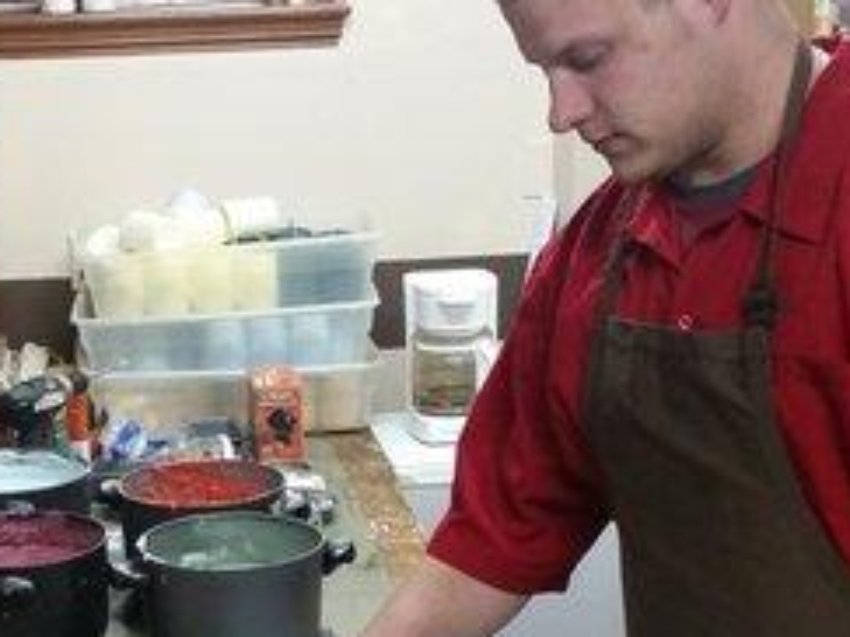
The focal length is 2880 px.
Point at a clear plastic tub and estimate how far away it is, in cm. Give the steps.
Pixel: (229, 337)
Endpoints: (82, 344), (369, 334)
Apparent size = √((369 - 82)² + (344 - 334)²) = 287 px
Physical size ≈ 45.3 cm
Distance = focal length × physical size / apparent size = 2880 × 45.3 / 287 = 454.6 cm
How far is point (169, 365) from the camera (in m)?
4.559
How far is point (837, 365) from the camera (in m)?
2.403
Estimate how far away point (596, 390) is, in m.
2.611
